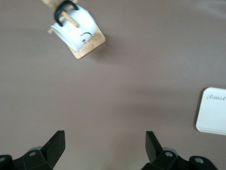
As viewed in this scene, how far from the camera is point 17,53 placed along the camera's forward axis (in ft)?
2.087

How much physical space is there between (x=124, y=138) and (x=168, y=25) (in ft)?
1.895

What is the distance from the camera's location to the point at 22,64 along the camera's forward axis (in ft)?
2.105

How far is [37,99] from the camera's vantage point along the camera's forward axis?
661 mm

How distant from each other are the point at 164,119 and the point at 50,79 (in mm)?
582

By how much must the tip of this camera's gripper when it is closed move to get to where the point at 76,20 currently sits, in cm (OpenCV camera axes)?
(-8.4, -22.7, 17.4)

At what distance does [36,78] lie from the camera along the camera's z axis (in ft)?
2.130

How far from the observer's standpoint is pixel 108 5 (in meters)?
0.609

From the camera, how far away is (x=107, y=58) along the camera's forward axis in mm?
637

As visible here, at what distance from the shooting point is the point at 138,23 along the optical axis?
0.618 metres

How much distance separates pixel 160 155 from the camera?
0.104 meters

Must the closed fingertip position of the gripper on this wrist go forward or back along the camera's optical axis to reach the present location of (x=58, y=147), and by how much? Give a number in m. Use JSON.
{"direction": "back", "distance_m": 0.031}

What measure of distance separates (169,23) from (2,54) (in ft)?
2.582

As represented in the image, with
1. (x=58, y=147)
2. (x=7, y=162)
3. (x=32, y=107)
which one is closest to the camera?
(x=7, y=162)

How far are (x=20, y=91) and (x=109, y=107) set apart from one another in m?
0.439

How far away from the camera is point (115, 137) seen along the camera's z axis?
68.3cm

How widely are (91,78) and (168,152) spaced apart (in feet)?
1.878

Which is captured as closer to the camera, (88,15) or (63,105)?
(88,15)

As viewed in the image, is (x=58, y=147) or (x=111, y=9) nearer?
(x=58, y=147)

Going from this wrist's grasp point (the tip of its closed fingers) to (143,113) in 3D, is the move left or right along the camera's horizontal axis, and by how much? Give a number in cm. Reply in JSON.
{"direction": "right", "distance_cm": 15.2}

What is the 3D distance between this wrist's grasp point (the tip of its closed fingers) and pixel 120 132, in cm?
54.4

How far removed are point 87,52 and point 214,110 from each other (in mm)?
668

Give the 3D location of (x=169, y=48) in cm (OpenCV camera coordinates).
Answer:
(25.6, -17.6, 63.1)

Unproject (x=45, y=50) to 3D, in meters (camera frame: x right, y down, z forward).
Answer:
(-0.319, -0.168, 0.634)

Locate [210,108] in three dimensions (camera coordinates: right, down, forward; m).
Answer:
(0.469, 0.105, 0.660)

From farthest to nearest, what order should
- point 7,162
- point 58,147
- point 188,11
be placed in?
point 188,11, point 58,147, point 7,162

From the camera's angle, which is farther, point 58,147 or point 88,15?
point 88,15
